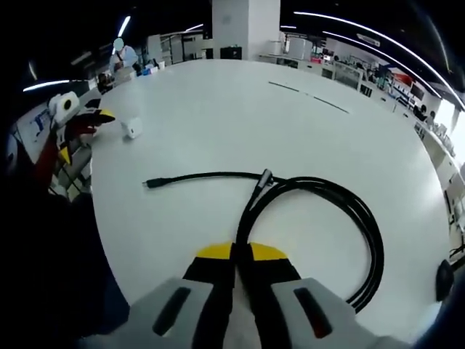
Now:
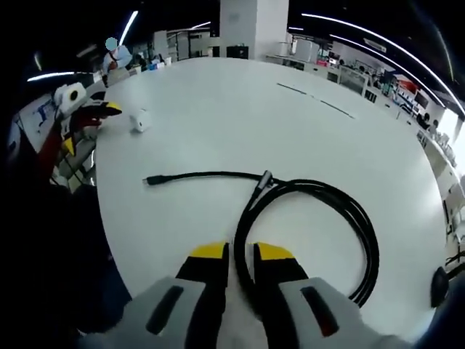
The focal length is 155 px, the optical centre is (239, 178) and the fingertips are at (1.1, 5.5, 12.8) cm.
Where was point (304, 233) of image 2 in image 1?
[305, 232]
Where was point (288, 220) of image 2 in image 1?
[287, 219]
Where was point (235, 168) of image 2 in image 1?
[234, 168]
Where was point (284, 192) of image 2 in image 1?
[285, 190]
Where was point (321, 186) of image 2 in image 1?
[322, 183]
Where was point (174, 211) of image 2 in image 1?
[171, 214]
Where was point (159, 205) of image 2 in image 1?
[157, 208]
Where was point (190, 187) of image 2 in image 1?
[188, 189]
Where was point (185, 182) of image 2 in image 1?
[184, 184]
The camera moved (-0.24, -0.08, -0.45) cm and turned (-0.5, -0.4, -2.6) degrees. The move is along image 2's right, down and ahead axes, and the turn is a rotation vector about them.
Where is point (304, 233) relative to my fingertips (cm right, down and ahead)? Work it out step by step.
In image 1: (305, 232)
Lens distortion: too large to triangulate
Estimated depth ≈ 13.4 cm
Right of the camera ≈ 6.3 cm
Down from the camera ≈ 5.3 cm
From the fingertips = (right, down, depth) - fingertips = (6.3, 5.3, 13.4) - (1.1, 5.5, 12.8) = (5.2, -0.2, 0.6) cm
Would closing now pinch that exact spot? no
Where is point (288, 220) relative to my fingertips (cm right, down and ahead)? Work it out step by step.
In image 1: (287, 219)
Lens distortion: small
With the camera's turn undone = (287, 219) rotated by (0.5, 0.4, 2.6) degrees = (286, 220)
Disparity in x = 286 - 288 = -2 px, too small to triangulate
Estimated depth ≈ 14.3 cm
Right of the camera ≈ 4.7 cm
Down from the camera ≈ 4.1 cm
From the fingertips = (right, down, depth) - fingertips = (4.7, 4.1, 14.3) - (1.1, 5.5, 12.8) = (3.6, -1.4, 1.5) cm
Would closing now pinch that exact spot? no
